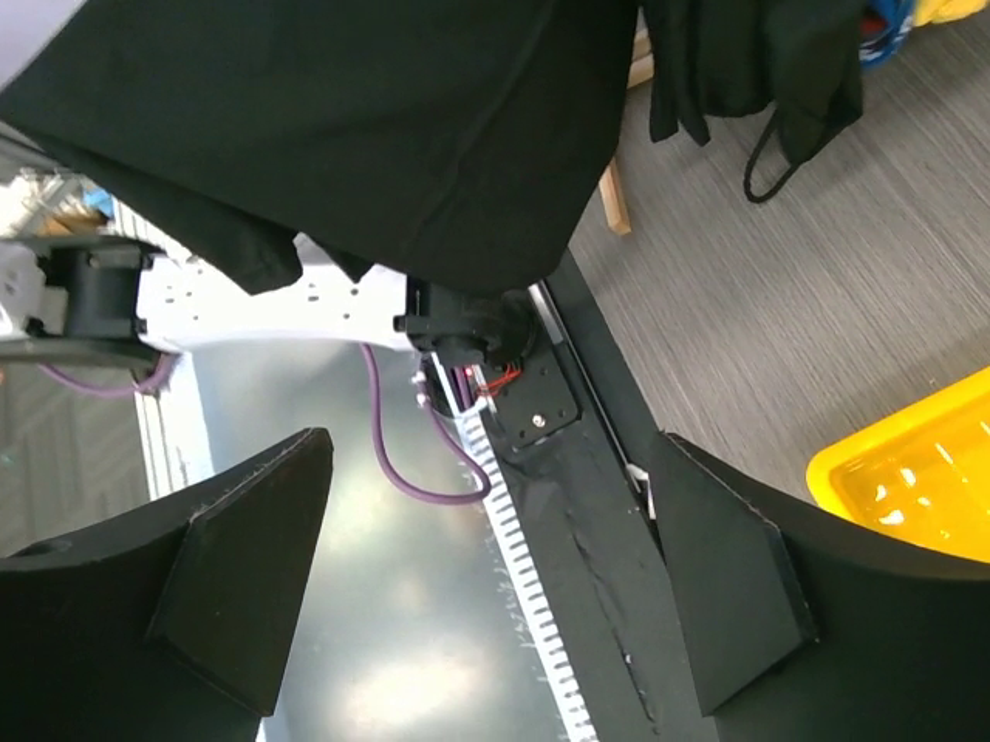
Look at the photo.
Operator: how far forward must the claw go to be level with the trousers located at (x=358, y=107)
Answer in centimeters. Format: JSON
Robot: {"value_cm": 17.1}
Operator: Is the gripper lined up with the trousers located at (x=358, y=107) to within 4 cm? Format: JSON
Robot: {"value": false}
